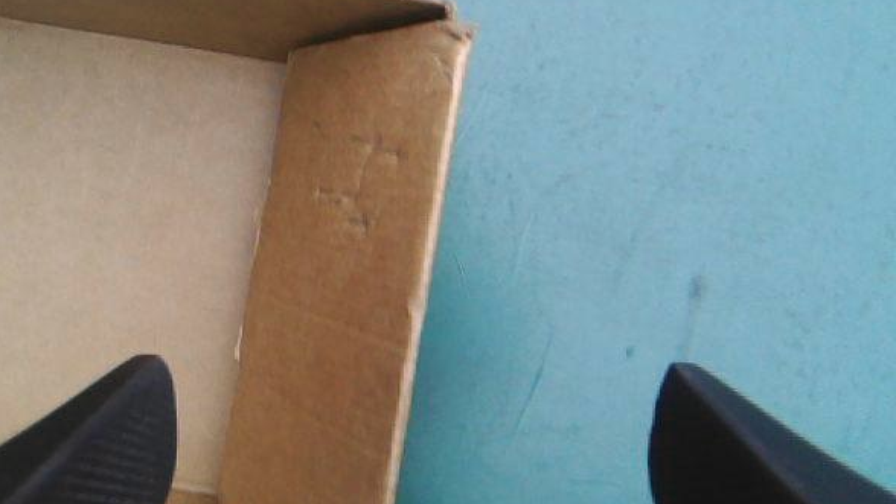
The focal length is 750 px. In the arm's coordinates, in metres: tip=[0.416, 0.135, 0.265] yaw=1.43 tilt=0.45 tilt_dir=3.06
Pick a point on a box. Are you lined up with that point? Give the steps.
Box: at (180, 146)
Going straight down, the gripper lands at: (417, 361)
Gap right in the image ≈ -0.097 m
Gap up in the image ≈ 0.073 m
Image right, in the arm's axes = (cos(yaw), sin(yaw)) = (cos(1.43), sin(1.43)) = (0.140, 0.990)
Image up, in the arm's axes = (-sin(yaw), cos(yaw)) = (-0.990, 0.140)
Move = gap right * image right + gap up * image up = -0.097 * (0.140, 0.990) + 0.073 * (-0.990, 0.140) = (-0.086, -0.086) m
Target = tip + move = (0.416, 0.135) + (-0.086, -0.086) = (0.330, 0.049) m
Distance to move = sqrt((-0.086)^2 + (-0.086)^2) = 0.122 m
Lined up (within 0.02 m)? 0.122 >= 0.02, so no
